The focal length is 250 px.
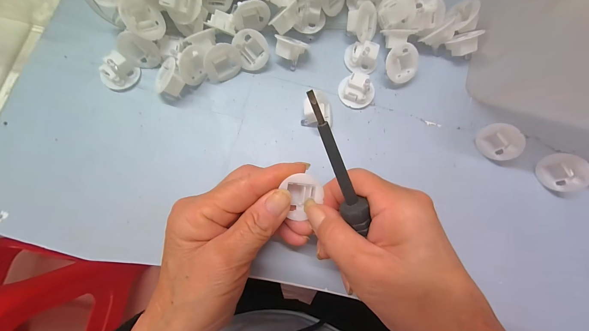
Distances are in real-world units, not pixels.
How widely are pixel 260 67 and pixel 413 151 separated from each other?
16.0 cm

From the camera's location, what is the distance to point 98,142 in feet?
0.843

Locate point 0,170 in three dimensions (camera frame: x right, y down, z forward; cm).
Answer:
(-23.6, 0.4, 19.9)

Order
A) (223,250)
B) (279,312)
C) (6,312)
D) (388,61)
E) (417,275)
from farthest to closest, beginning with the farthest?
(6,312), (279,312), (388,61), (223,250), (417,275)

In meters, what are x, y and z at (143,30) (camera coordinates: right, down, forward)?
(-0.120, -0.107, 0.198)

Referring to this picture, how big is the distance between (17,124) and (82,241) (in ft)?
0.414

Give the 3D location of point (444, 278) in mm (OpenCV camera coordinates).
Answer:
(73, 55, 120)

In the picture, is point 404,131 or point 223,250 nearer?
point 223,250

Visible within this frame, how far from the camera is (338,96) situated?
232mm

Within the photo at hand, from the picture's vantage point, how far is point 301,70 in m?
0.237

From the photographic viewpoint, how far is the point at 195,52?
0.691 ft

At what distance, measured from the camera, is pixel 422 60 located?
0.795 ft

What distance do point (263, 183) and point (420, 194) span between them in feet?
0.301

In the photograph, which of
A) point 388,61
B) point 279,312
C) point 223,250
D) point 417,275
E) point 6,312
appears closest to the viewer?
point 417,275

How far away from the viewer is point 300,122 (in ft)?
0.737

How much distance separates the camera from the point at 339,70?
241 mm

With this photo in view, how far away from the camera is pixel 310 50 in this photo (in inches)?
9.53

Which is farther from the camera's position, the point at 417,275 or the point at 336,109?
the point at 336,109

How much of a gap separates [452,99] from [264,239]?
216 millimetres

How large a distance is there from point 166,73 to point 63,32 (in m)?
0.105

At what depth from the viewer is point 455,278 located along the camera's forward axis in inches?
4.78

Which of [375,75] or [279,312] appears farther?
[279,312]

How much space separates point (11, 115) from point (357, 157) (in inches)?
11.84
